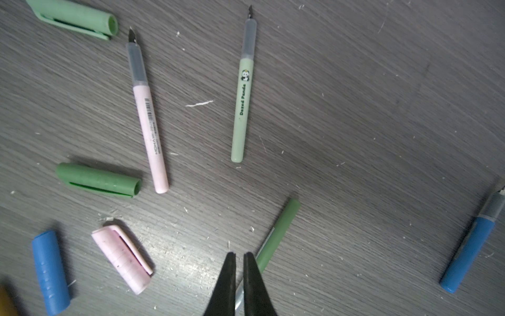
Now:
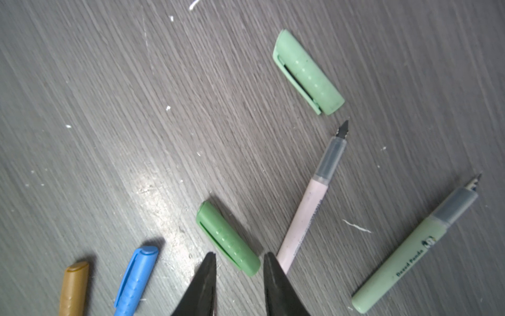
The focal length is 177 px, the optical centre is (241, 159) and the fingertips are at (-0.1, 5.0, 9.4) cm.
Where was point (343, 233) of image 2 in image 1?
[193, 115]
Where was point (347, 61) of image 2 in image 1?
out of view
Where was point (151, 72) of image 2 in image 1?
out of view
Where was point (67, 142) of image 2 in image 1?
out of view
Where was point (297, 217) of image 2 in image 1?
[141, 124]
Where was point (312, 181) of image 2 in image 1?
[133, 88]
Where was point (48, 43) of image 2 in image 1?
out of view
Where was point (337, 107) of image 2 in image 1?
[116, 24]
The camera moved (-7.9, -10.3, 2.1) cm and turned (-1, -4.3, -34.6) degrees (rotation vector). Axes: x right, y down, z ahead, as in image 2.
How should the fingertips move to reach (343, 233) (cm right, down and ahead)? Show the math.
Same point in image 1: (193, 115)
Lens distortion: small
With the camera's turn undone = (193, 115) rotated by (1, 4.3, 34.6) degrees = (240, 97)
Parallax in y = 97 - 233 = -136 px
Pixels from centre = 97 - 159 = -62 px
Depth = (focal length × move down - pixels from centre × move ahead) / parallax = (177 × (-10.3) - (-62) × 2.1) / (-136) = (-1823.1 - (-130.2)) / (-136) = -1692.9 / (-136) = 12.4 cm
Right of the camera ≈ 7.2 cm
Down from the camera ≈ 4.9 cm
From the fingertips = (right, down, depth) - fingertips = (7.2, 4.9, 12.4) - (-0.1, 5.0, 9.4) = (7.3, -0.1, 3.0) cm
Is that point where the fingertips would close? no
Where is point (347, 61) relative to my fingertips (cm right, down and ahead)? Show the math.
Same point in image 1: out of view, so can't triangulate
Depth ≈ 12.2 cm
Right of the camera ≈ 7.4 cm
Down from the camera ≈ -6.4 cm
From the fingertips = (right, down, depth) - fingertips = (7.4, -6.4, 12.2) - (-0.1, 5.0, 9.4) = (7.5, -11.4, 2.8) cm
Is that point where the fingertips would close? no
